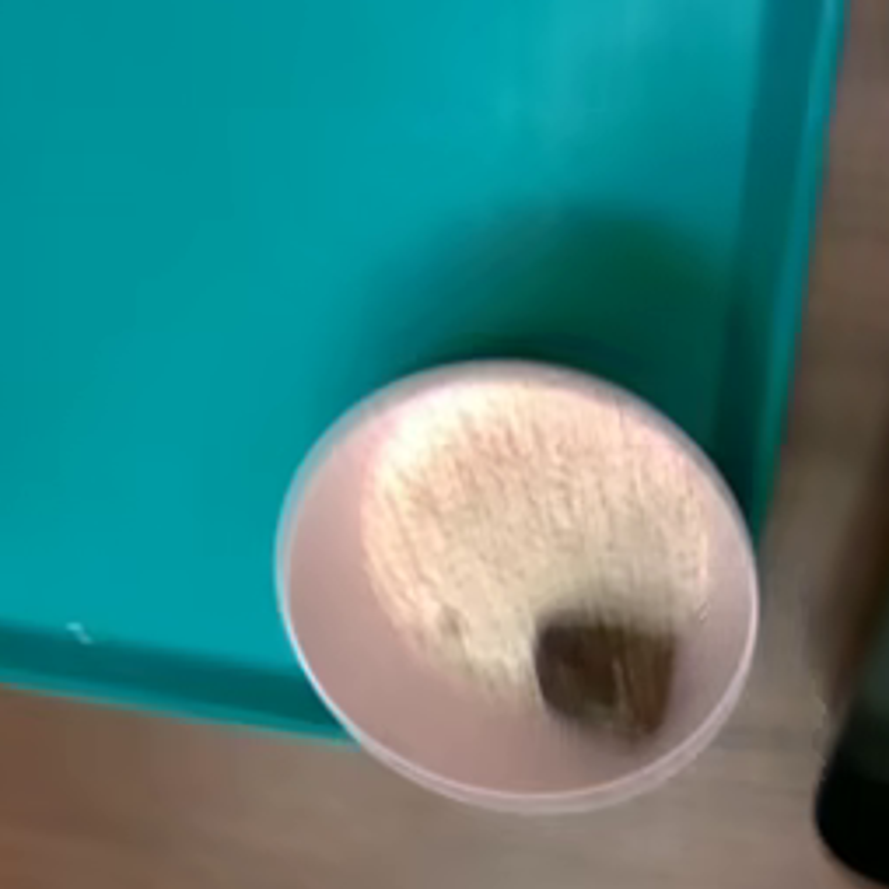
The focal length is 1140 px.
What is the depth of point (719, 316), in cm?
29.4
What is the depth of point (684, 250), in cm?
29.1
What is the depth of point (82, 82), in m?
0.33
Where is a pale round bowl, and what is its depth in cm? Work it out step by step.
Position in the image: (474, 743)
Edge pixels: (278, 586), (757, 586)
Apparent size = 757 - 278 = 479 px
Actual size ≈ 12.5 cm
Distance from the camera = focal length * actual size / apparent size = 1140 * 12.5 / 479 = 29.7 cm
